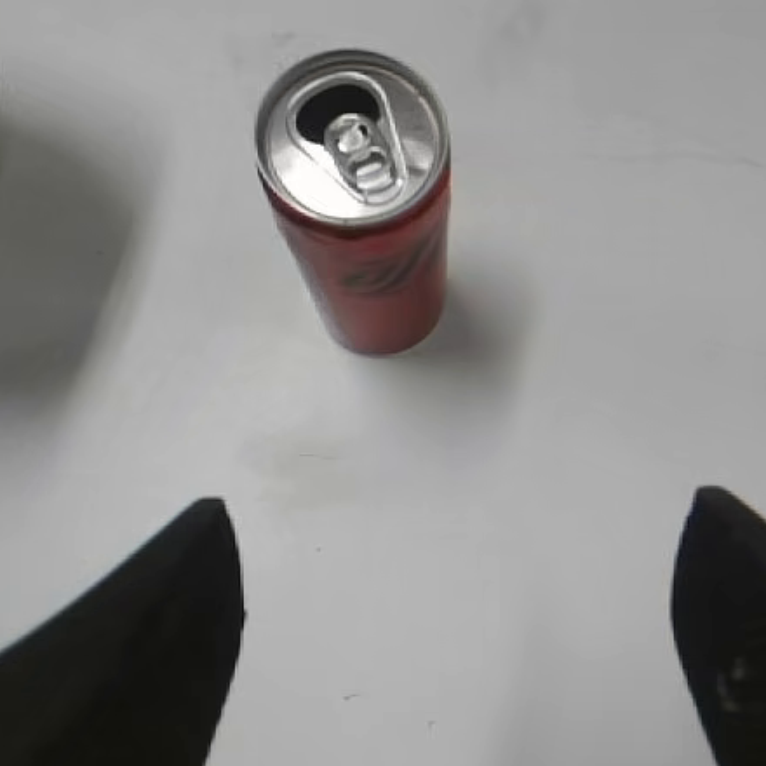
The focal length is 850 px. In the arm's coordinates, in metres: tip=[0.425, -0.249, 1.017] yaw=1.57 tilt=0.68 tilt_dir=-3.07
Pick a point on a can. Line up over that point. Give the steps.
Can: at (357, 199)
Spot straight below the gripper: (484, 592)
Error right in the picture: about -0.032 m
Error up in the picture: about 0.103 m
Picture right, in the arm's axes = (cos(yaw), sin(yaw)) = (cos(1.57), sin(1.57)) = (0.001, 1.000)
Picture up, in the arm's axes = (-sin(yaw), cos(yaw)) = (-1.000, 0.001)
Move = error right * picture right + error up * picture up = -0.032 * (0.001, 1.000) + 0.103 * (-1.000, 0.001) = (-0.103, -0.032) m
New position = tip + move = (0.425, -0.249) + (-0.103, -0.032) = (0.322, -0.281) m
Distance to move = sqrt((-0.103)^2 + (-0.032)^2) = 0.108 m
Lined up before moving (within 0.02 m)? 0.108 >= 0.02, so no
